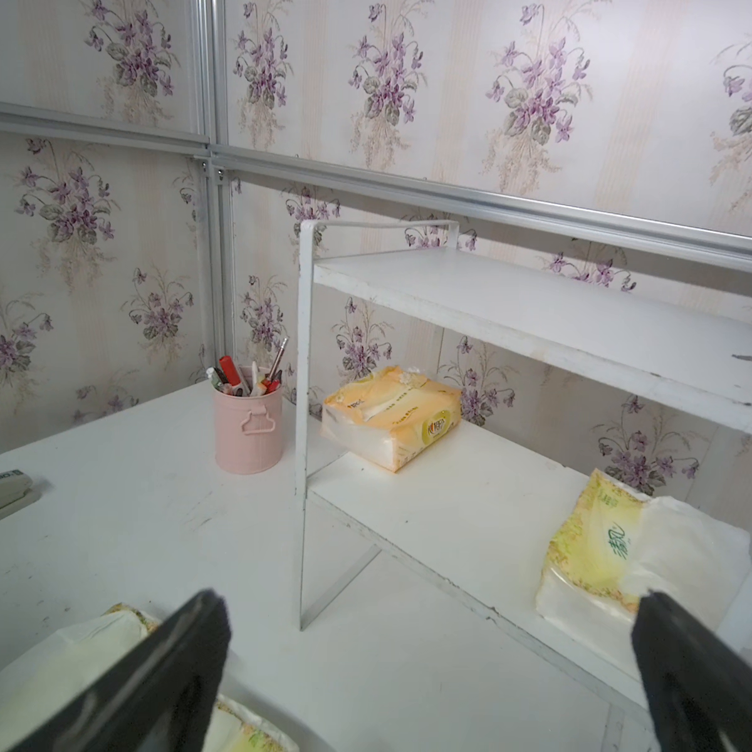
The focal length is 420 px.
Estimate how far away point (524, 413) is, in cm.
61.5
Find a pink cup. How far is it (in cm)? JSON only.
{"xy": [249, 429], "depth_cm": 58.2}
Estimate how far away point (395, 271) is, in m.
0.296
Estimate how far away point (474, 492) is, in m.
0.375
